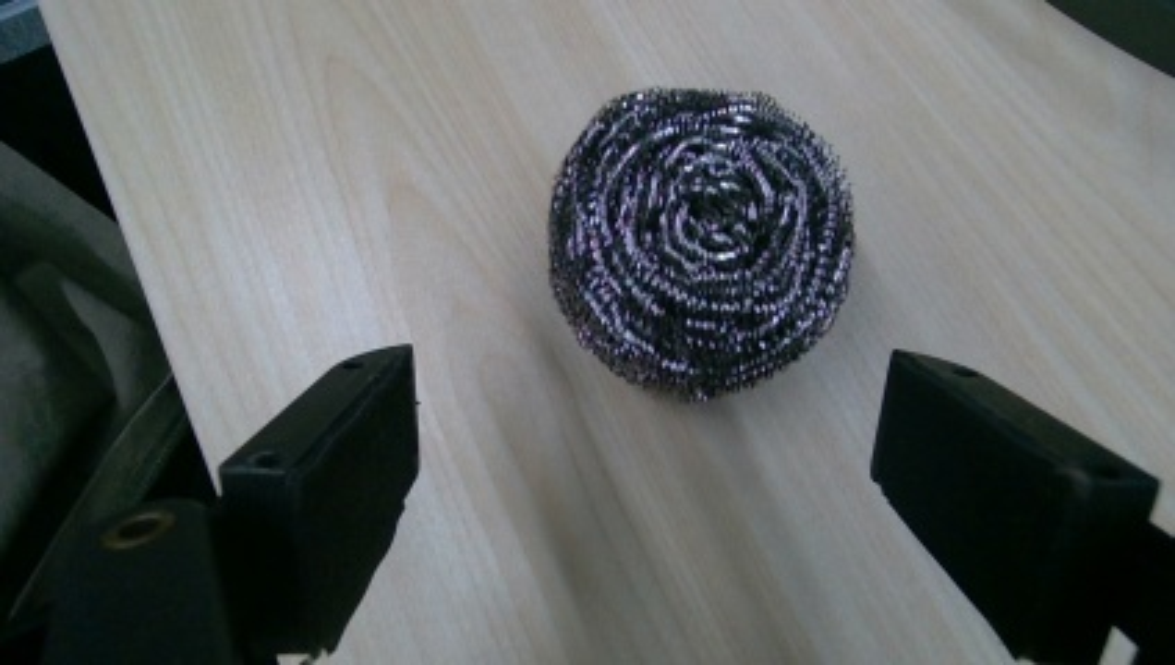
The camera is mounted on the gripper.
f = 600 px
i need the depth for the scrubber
about 10.9 cm
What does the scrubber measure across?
about 5.7 cm
